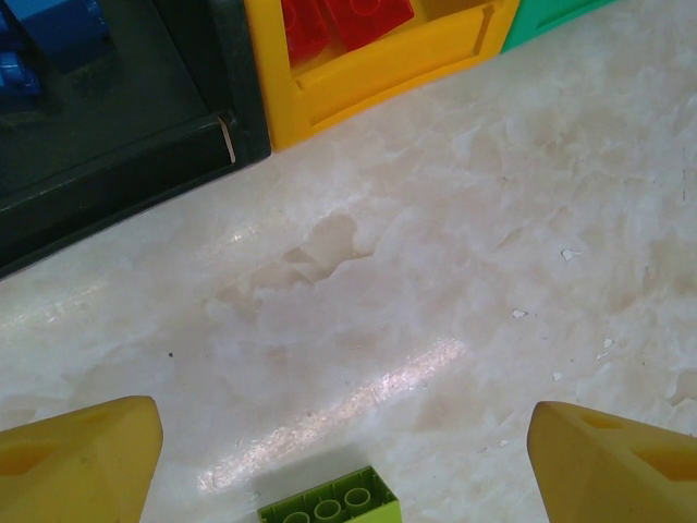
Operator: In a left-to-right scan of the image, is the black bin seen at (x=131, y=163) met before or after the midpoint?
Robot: before
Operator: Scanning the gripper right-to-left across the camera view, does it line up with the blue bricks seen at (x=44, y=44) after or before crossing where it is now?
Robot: after
